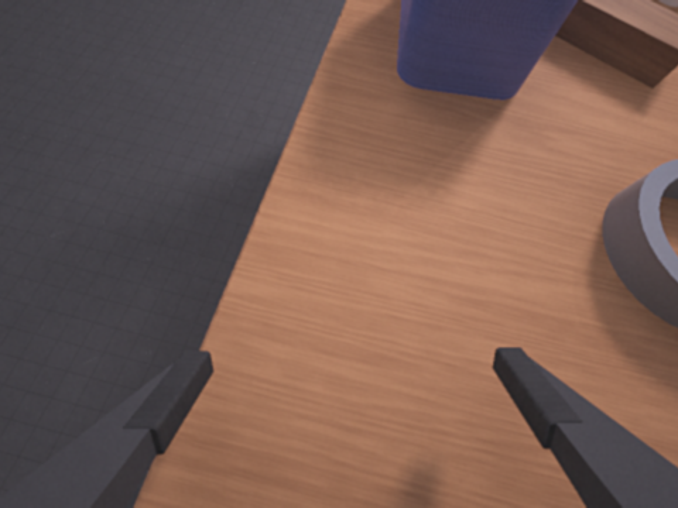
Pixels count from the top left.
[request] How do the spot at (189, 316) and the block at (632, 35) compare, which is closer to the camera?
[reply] the block at (632, 35)
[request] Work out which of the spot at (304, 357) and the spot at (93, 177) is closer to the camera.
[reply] the spot at (304, 357)
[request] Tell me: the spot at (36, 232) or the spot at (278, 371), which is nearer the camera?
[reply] the spot at (278, 371)
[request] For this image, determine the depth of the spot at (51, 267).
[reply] ~787mm
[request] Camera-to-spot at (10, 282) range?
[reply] ~771mm
